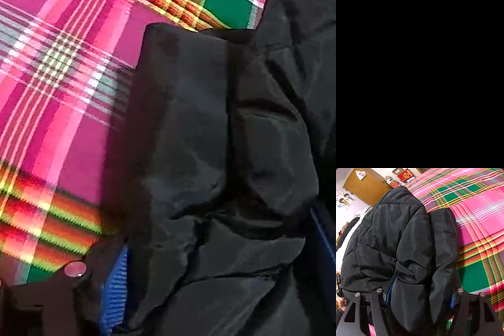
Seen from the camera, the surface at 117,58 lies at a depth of 130 mm.
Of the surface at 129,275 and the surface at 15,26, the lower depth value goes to the surface at 129,275.
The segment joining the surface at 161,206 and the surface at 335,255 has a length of 53 mm.
